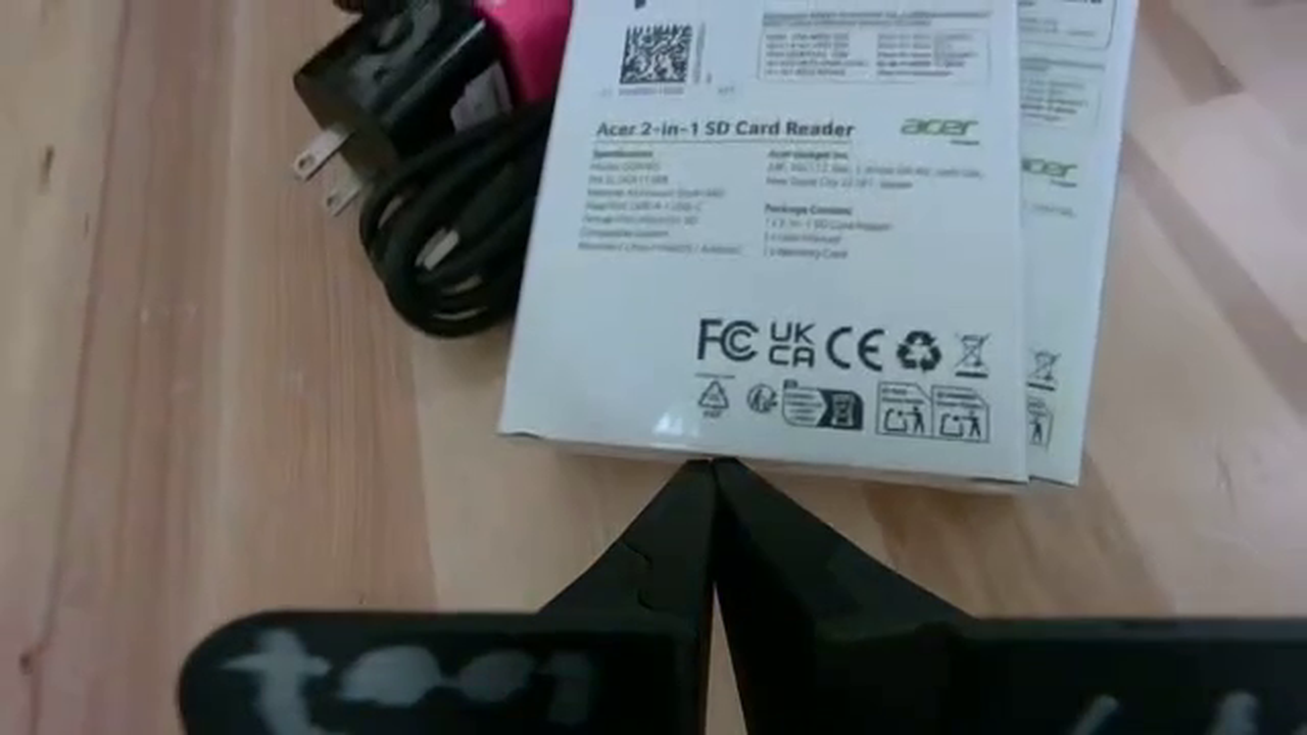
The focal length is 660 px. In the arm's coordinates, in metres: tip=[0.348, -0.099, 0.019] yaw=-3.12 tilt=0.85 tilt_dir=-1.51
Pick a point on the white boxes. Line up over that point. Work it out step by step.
White boxes: at (787, 225)
Where the gripper would land: (715, 528)
Error right in the picture ≈ 0.012 m
Error up in the picture ≈ 0.041 m
Picture right, in the arm's axes = (cos(yaw), sin(yaw)) = (cos(-3.12), sin(-3.12)) = (-1.000, -0.022)
Picture up, in the arm's axes = (-sin(yaw), cos(yaw)) = (0.022, -1.000)
Move = error right · picture right + error up · picture up = 0.012 · (-1.000, -0.022) + 0.041 · (0.022, -1.000) = (-0.011, -0.041) m
New position = tip + move = (0.348, -0.099) + (-0.011, -0.041) = (0.337, -0.140) m
Distance to move = √((-0.011)² + (-0.041)²) = 0.042 m
Lined up before the move (within 0.02 m)? 0.042 ≥ 0.02, so no
